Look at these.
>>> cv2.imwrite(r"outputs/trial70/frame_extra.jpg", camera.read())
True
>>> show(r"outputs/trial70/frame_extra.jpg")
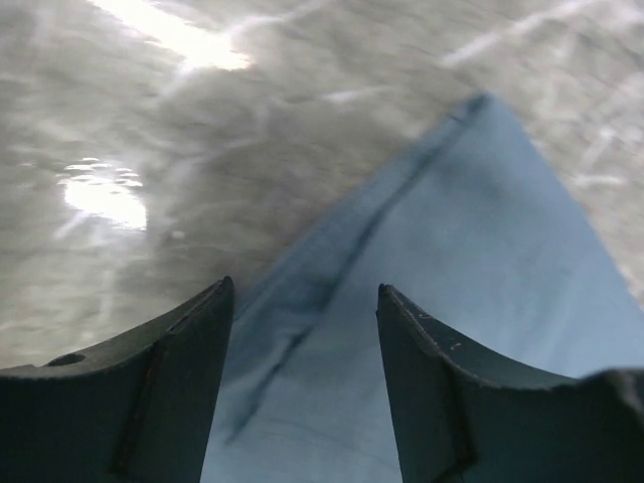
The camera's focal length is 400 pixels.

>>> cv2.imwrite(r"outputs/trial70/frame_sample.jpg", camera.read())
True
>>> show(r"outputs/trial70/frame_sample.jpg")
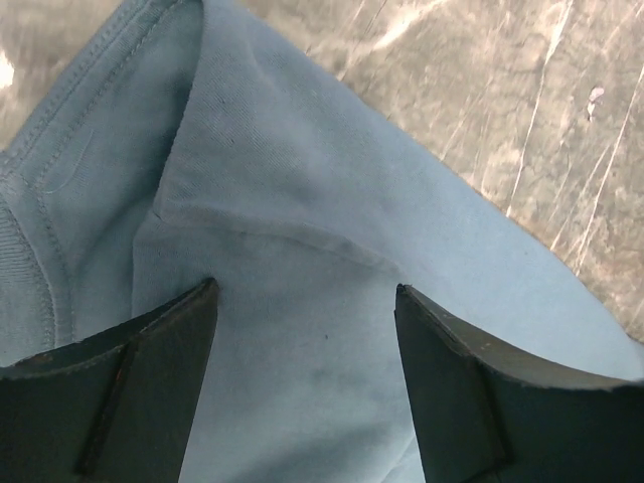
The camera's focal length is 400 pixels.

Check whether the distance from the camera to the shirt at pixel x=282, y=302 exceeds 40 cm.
no

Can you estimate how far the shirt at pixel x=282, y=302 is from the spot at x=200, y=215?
about 5.5 cm

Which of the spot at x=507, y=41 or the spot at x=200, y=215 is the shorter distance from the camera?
the spot at x=200, y=215

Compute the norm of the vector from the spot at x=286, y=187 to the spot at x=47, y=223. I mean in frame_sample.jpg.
about 8.0 cm

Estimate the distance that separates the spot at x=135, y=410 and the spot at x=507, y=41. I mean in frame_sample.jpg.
about 21.5 cm

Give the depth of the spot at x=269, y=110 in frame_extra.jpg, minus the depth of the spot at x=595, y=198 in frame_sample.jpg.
-13.9 cm

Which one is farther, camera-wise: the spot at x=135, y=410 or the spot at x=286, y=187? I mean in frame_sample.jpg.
the spot at x=286, y=187

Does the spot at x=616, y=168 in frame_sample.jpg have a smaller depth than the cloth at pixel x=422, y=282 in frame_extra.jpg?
no

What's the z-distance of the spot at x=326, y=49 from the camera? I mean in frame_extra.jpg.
about 13.3 cm

